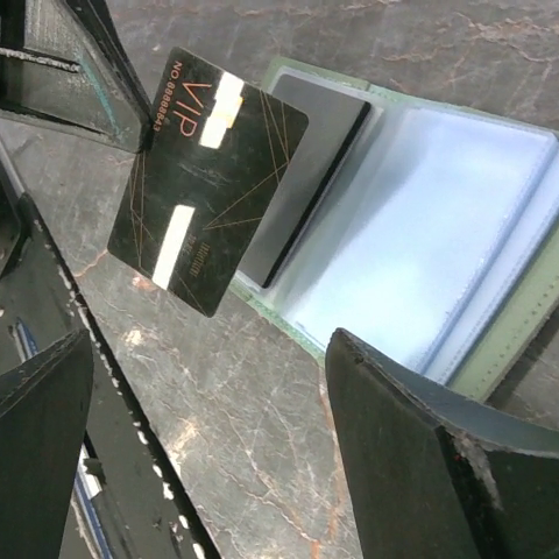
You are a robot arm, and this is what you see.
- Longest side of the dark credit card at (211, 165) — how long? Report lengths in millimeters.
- It comes to about 77 mm.
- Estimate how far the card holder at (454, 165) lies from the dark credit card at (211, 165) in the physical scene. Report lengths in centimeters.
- Straight line: 7.9 cm.
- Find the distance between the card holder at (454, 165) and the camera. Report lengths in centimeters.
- The depth is 16.1 cm.
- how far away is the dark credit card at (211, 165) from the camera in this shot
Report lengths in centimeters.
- Roughly 17.2 cm.
